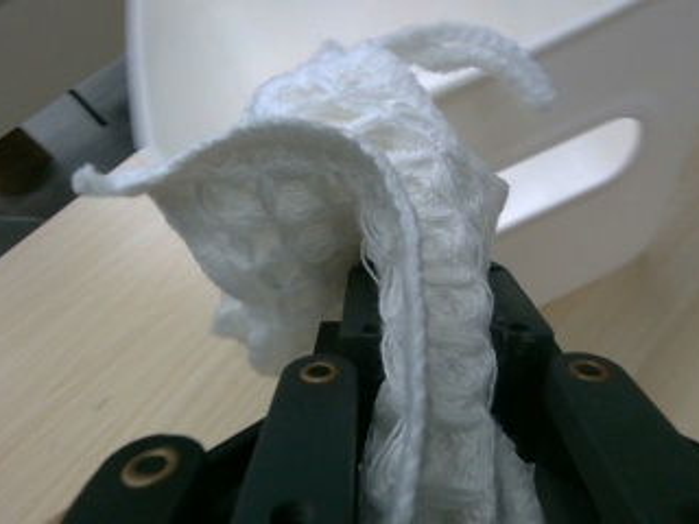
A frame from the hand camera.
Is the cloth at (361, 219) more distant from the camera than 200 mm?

Nope.

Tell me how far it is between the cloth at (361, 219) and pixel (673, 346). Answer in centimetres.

That's roughly 18.0 cm.

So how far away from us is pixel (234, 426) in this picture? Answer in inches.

Around 9.6 in.

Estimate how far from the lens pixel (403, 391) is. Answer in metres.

Pixel (403, 391) sits about 0.071 m away.

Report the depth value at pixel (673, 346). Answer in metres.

0.194 m or so.

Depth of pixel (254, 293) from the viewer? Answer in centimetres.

Roughly 10.4 cm from the viewpoint.

